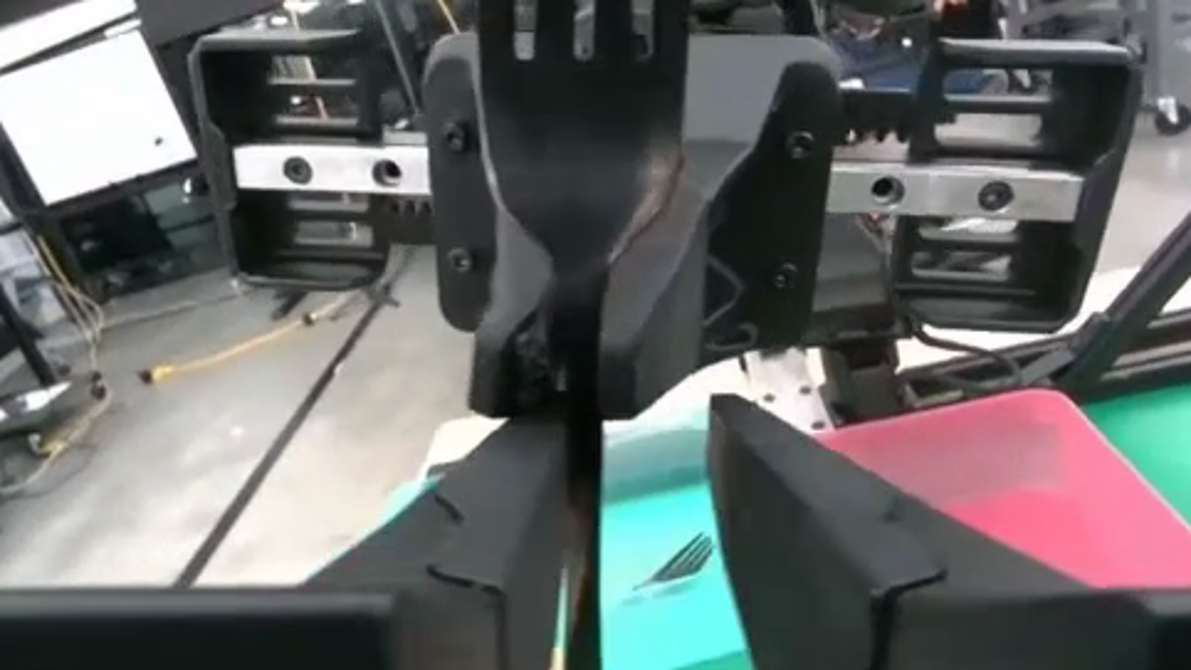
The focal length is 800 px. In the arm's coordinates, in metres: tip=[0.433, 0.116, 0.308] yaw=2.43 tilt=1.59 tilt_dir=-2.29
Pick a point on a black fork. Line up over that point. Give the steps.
Black fork: pixel (579, 132)
Spot straight below the gripper: (635, 429)
Error right in the image ≈ 0.004 m
Error up in the image ≈ 0.010 m
Image right, in the arm's axes = (cos(yaw), sin(yaw)) = (cos(2.43), sin(2.43)) = (-0.757, 0.653)
Image up, in the arm's axes = (-sin(yaw), cos(yaw)) = (-0.653, -0.757)
Move = error right × image right + error up × image up = 0.004 × (-0.757, 0.653) + 0.010 × (-0.653, -0.757) = (-0.010, -0.005) m
Goal = tip + move = (0.433, 0.116) + (-0.010, -0.005) = (0.423, 0.111) m
Distance to move = √((-0.010)² + (-0.005)²) = 0.011 m
Lined up already (within 0.02 m)? 0.011 < 0.02, so yes
